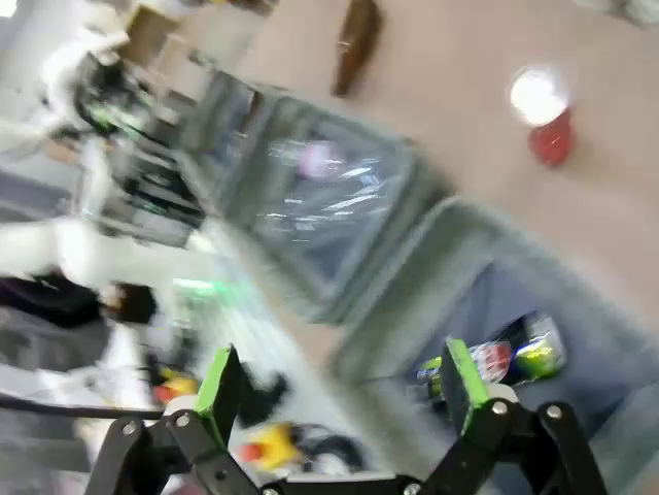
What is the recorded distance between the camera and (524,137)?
35.9 cm

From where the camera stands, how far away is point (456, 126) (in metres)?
0.421

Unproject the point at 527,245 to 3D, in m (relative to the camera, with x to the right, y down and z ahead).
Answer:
(0.154, -0.007, 0.265)

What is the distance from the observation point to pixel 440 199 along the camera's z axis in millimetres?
409

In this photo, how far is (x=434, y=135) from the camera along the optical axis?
0.441 meters

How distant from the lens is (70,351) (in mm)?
3154

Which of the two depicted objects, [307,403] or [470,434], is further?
[307,403]

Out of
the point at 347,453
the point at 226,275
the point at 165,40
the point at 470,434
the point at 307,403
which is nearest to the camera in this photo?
the point at 470,434

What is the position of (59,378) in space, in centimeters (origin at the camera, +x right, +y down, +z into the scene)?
(-88.7, 40.7, 94.5)

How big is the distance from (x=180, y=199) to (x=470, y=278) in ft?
7.482

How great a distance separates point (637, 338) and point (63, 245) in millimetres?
907

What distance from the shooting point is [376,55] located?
0.540 m

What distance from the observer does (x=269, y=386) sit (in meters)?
0.720

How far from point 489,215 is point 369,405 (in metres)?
0.219

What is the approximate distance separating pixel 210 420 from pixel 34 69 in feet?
15.997

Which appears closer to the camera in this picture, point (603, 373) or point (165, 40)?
point (603, 373)

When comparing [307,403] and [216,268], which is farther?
[216,268]

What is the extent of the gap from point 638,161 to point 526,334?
21.0 centimetres

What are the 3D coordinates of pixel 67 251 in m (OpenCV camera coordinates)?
(-0.554, -0.007, 0.651)

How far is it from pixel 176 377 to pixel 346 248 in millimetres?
718

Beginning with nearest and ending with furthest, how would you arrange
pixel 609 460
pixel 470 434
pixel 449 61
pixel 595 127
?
pixel 470 434 → pixel 609 460 → pixel 595 127 → pixel 449 61

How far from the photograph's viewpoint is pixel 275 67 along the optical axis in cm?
74.6

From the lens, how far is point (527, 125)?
358 mm
